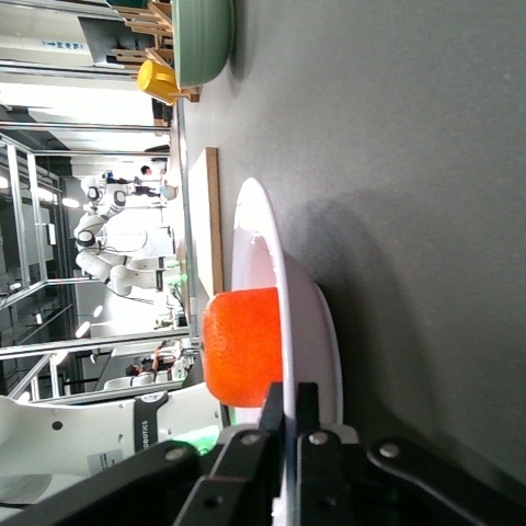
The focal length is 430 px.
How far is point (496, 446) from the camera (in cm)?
11.0
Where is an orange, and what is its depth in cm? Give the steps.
Pixel: (240, 318)
Edges: (239, 290), (244, 407)
Size in the image = sqrt((244 - 239)^2 + (407 - 290)^2) = 117 px
Actual size: about 5.9 cm
Distance from the camera = focal length * actual size / size in the image = 430 * 5.9 / 117 = 21.7 cm
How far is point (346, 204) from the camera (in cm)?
19.2
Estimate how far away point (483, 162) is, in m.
0.11
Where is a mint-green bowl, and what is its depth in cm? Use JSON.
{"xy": [204, 22], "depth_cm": 40.0}
